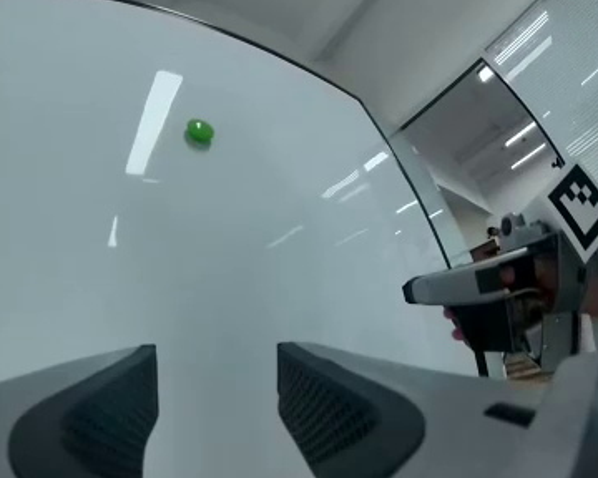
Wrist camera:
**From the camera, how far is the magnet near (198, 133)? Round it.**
around 9 inches

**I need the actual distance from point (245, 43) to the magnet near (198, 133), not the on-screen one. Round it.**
around 14 inches

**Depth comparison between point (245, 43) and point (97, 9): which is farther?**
point (245, 43)

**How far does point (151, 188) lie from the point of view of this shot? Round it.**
around 7 inches

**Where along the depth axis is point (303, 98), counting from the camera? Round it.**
around 18 inches

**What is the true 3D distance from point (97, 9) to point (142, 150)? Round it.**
around 12 inches

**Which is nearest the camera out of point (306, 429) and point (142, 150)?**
point (306, 429)

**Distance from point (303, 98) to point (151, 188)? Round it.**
around 15 inches

